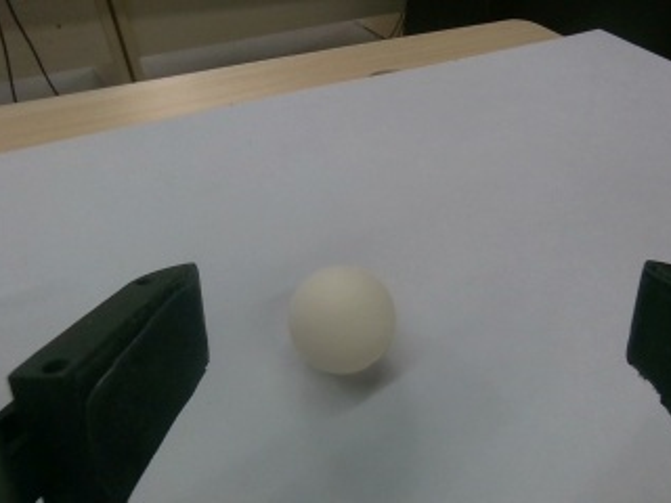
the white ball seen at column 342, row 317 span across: 3.7 cm
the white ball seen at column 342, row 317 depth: 15.6 cm
